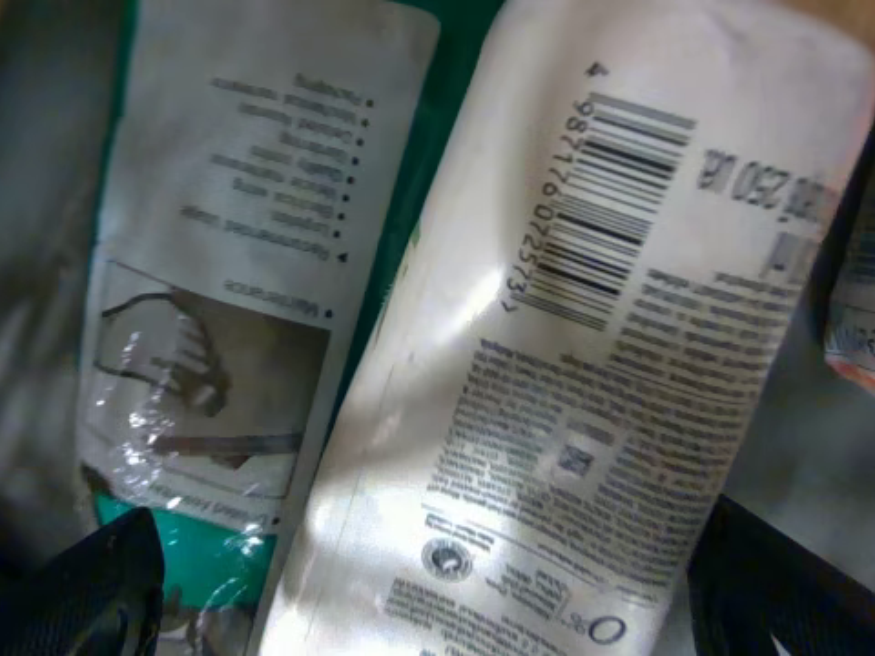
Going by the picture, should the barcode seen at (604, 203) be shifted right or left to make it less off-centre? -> left
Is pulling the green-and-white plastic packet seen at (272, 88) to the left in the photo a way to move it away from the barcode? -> yes
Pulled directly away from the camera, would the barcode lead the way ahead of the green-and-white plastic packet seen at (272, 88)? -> no
